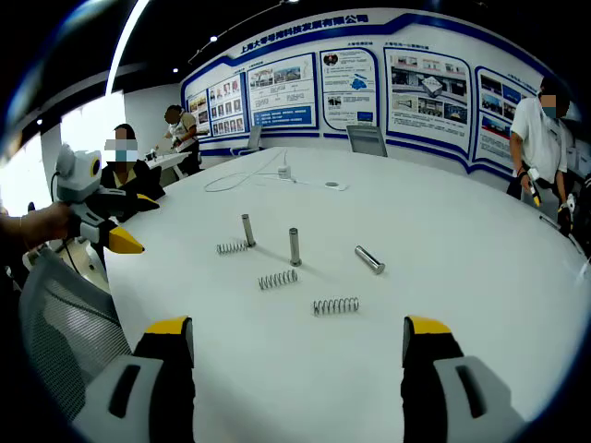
**Question:** how far away is the pins at (295,246) from the camera in this shot
**Answer:** 26 cm.

**Question:** How far do you reckon the point at (184,244) is from the point at (182,122)?
**Answer:** 252 cm.

